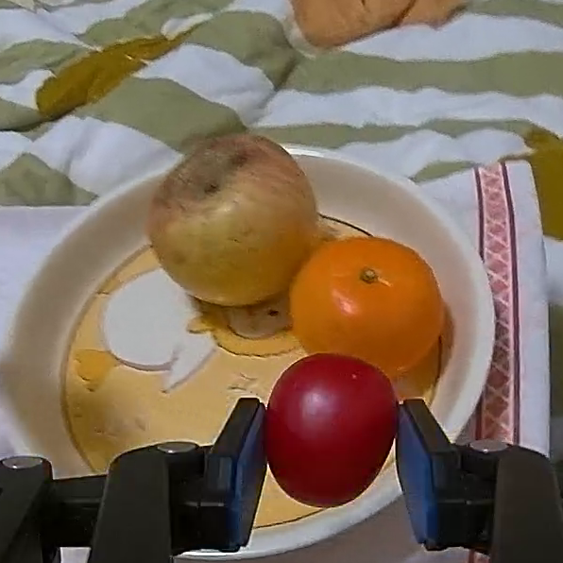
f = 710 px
Prompt: Is the large yellowish apple too wide for the robot's fingers, which open to 100 millimetres?
Response: no

Prompt: Give the horizontal direction the big orange at (366, 300) has to move in to be centred in the image.
Response: left

Prompt: Moving the red cherry tomato at (329, 424) toward the large yellowish apple: up or down, as seen in the picture?
Response: up

Prompt: Would a person carrying the large yellowish apple over to the big orange at (366, 300) have to move it toward the right or the left side of the photo?
Response: right

Prompt: From the camera's view, to reach the large yellowish apple, which way must the red cherry tomato at (329, 424) travel horizontally?
Response: left

Prompt: The big orange at (366, 300) is the goal; which way does the red cherry tomato at (329, 424) move relative to the camera: farther or closer?
Response: farther

Prompt: If the large yellowish apple were pushed to the red cherry tomato at (329, 424), would it move closer to the viewer or farther from the viewer?
Response: closer

Prompt: Which vertical direction in the frame gets the big orange at (366, 300) over to the red cherry tomato at (329, 424)?
Response: down

